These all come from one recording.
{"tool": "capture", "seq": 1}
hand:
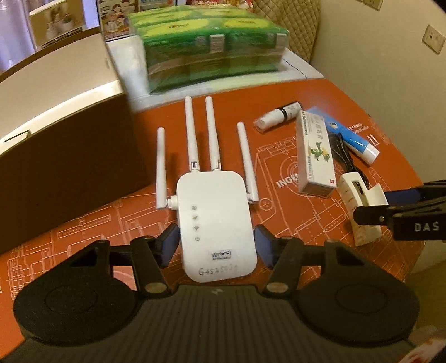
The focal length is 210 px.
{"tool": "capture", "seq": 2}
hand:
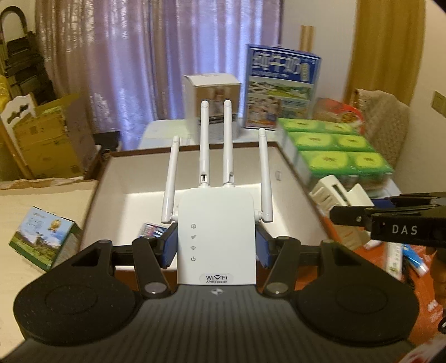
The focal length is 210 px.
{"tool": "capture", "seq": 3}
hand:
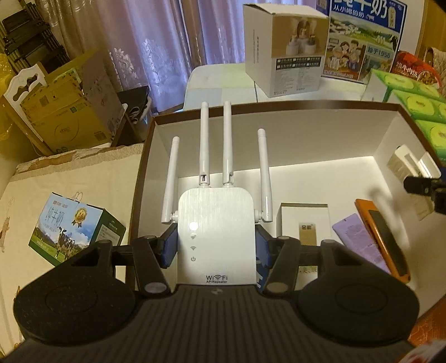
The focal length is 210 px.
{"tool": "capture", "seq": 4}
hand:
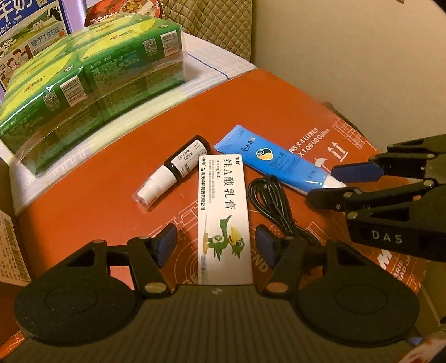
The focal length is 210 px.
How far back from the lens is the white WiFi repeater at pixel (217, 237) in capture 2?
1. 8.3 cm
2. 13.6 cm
2
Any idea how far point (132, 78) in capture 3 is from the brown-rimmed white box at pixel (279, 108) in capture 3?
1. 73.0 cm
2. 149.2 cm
2
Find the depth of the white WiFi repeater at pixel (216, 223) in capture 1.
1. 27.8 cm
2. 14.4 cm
2
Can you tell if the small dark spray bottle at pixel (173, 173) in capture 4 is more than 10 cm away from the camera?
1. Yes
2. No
1
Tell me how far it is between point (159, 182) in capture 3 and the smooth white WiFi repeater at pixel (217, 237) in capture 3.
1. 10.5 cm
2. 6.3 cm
1
